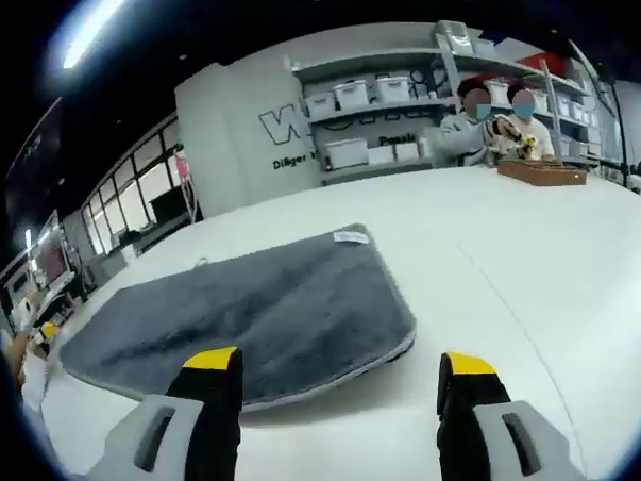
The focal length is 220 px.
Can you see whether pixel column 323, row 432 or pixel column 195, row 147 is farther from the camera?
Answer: pixel column 195, row 147
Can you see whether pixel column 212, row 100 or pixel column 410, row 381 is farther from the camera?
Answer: pixel column 212, row 100
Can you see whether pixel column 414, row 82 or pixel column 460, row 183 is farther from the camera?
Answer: pixel column 414, row 82
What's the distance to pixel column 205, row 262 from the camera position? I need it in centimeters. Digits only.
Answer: 45.7
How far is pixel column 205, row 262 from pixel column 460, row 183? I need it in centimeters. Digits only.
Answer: 72.9
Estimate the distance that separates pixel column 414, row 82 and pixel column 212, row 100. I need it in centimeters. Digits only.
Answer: 248.4
